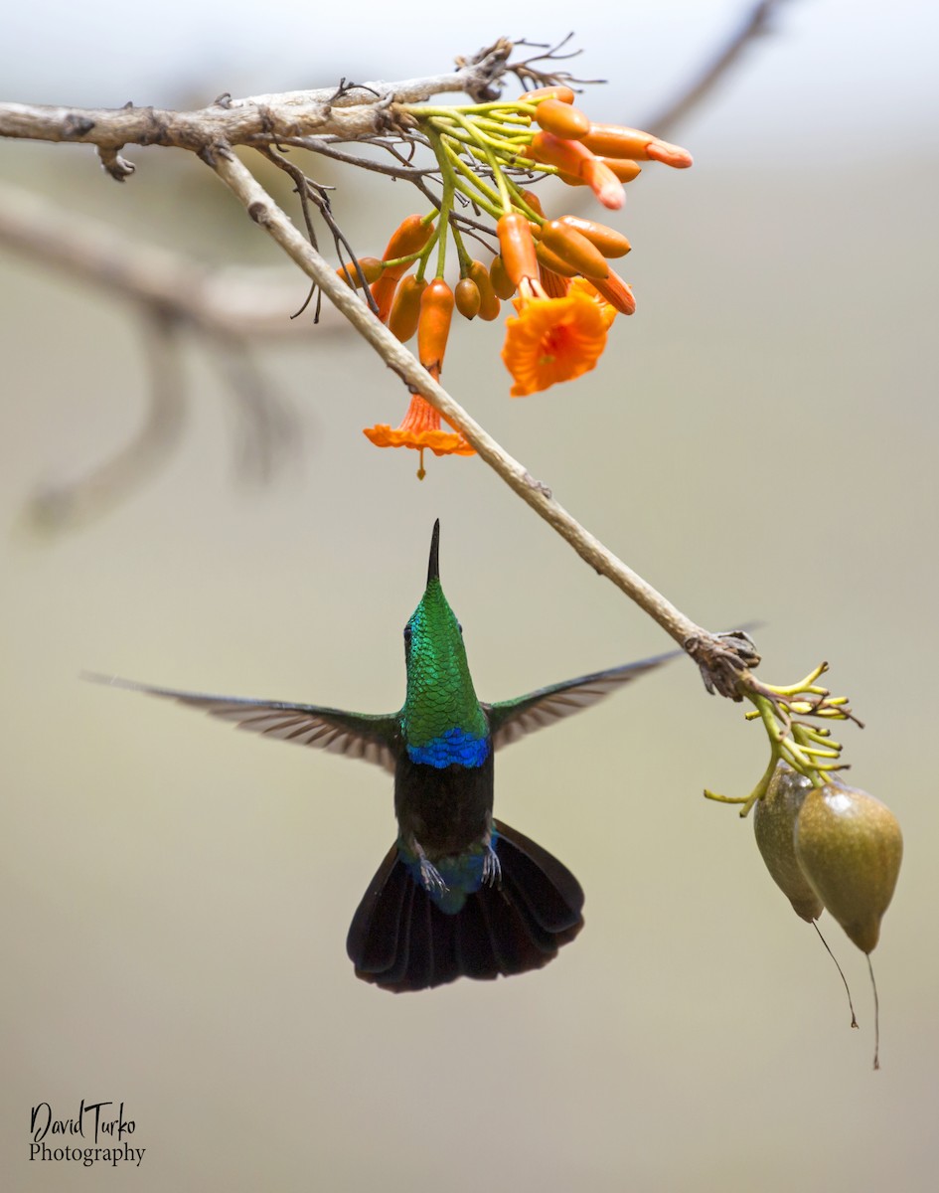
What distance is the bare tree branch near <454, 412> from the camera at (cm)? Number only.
27.7

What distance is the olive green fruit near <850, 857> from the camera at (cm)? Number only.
28.4

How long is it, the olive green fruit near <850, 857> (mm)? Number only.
29

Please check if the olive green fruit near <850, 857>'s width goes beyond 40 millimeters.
No.

